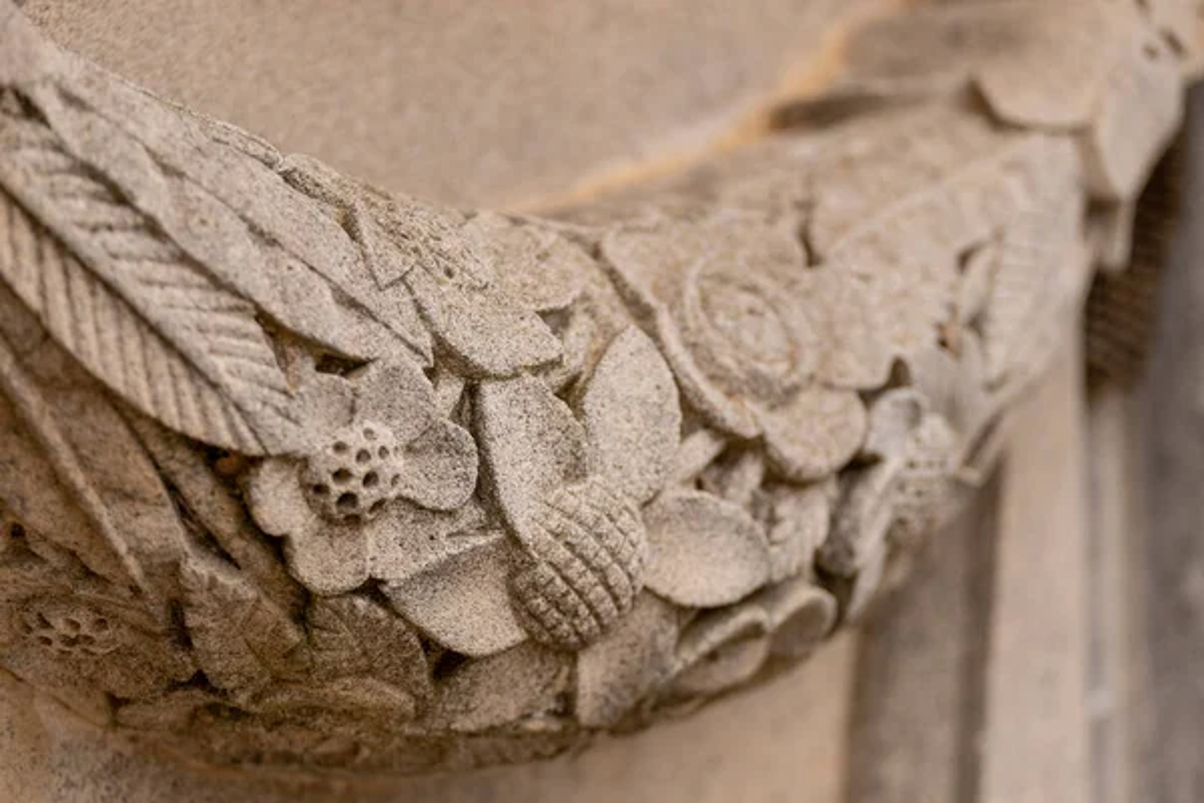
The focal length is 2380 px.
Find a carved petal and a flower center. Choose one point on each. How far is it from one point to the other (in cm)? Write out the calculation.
Carved petal: pixel (633, 416), depth ≈ 84.2 cm
Flower center: pixel (354, 472), depth ≈ 75.2 cm
Gap across the image ≈ 9.1 cm
Depth gap = 84.2 - 75.2 = 9.0 cm
Distance = √(gap across the image² + depth gap²) = √(9.1² + 9.0²) = 12.8 cm
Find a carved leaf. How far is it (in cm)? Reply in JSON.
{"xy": [227, 239], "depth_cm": 73.1}
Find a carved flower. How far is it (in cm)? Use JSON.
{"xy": [743, 334], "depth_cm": 90.1}
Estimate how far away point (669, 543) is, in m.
0.859
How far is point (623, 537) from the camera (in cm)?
82.4
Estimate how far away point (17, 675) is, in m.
0.822
